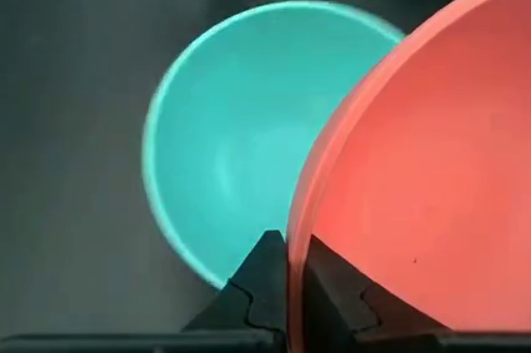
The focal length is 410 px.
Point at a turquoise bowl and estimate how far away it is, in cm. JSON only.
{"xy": [258, 80], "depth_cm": 22.1}
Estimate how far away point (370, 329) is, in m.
0.058
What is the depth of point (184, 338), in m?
0.035
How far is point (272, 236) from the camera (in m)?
0.101
